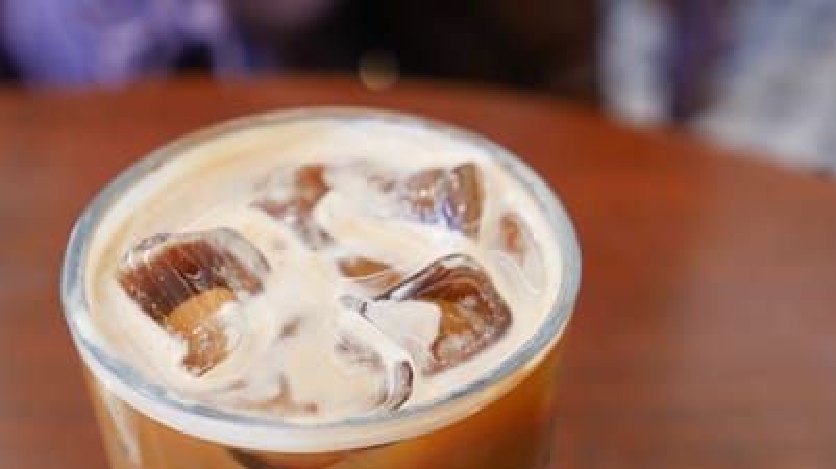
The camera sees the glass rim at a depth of 30.2 cm.
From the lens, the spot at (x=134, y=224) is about 35.2 cm away.
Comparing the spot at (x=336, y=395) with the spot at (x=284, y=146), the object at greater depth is the spot at (x=284, y=146).
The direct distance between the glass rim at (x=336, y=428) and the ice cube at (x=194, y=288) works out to 4.4 cm.
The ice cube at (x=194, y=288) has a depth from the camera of 32.9 cm.
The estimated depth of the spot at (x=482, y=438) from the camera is 32.1 cm.
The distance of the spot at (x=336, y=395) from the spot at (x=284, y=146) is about 7.5 cm.
